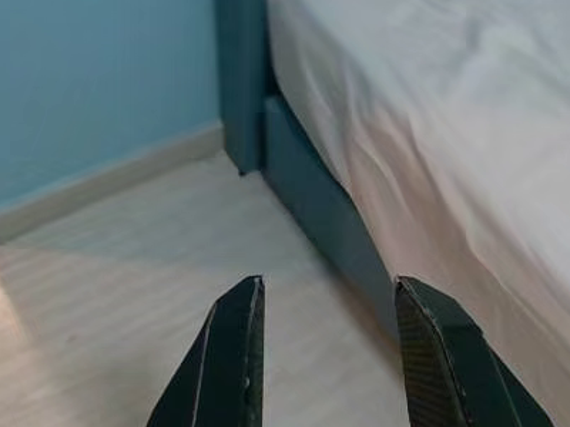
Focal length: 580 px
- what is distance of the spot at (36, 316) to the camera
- About 87.4cm.
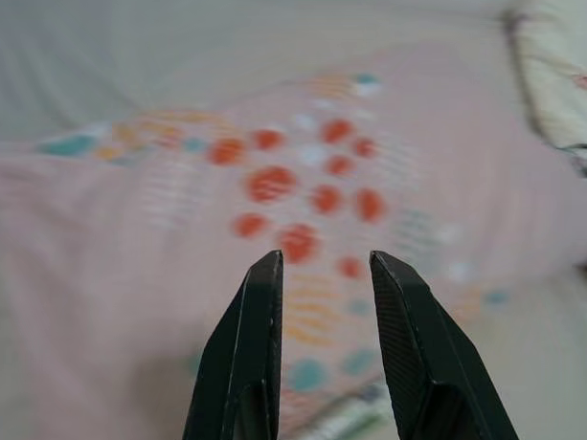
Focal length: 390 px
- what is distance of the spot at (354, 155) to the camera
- About 37.4cm.
